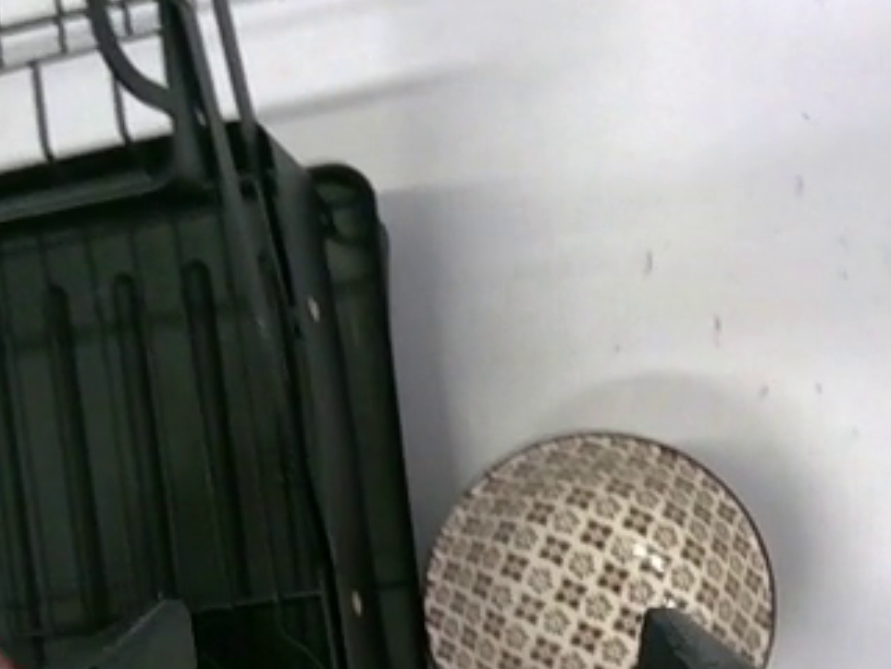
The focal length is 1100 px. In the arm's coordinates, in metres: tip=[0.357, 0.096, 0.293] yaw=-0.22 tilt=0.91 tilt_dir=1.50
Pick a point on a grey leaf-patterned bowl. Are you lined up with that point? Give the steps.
Grey leaf-patterned bowl: pixel (587, 531)
Going straight down, the gripper lands at: (572, 562)
Gap right in the image ~ 0.005 m
Gap up in the image ~ 0.011 m
Image right, in the arm's axes = (cos(yaw), sin(yaw)) = (cos(-0.22), sin(-0.22)) = (0.976, -0.218)
Image up, in the arm's axes = (-sin(yaw), cos(yaw)) = (0.218, 0.976)
Move = gap right * image right + gap up * image up = 0.005 * (0.976, -0.218) + 0.011 * (0.218, 0.976) = (0.007, 0.010) m
Target = tip + move = (0.357, 0.096) + (0.007, 0.010) = (0.364, 0.106) m
Length of the move = sqrt(0.007**2 + 0.010**2) = 0.012 m
Lined up (within 0.02 m)? 0.012 < 0.02, so yes
